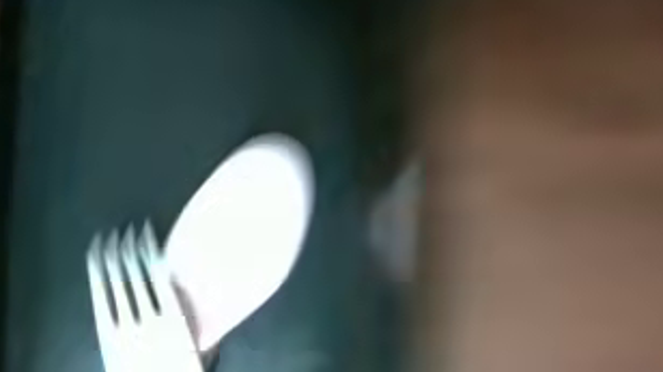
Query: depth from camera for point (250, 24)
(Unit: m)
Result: Depth: 0.206 meters.
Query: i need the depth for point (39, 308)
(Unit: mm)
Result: Depth: 205 millimeters.
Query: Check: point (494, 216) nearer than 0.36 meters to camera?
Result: yes
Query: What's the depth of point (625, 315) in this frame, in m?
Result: Its depth is about 0.214 meters.
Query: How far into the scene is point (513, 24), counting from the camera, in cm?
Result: 21.3 centimeters or so.
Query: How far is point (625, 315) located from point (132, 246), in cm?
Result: ~14.3 centimeters
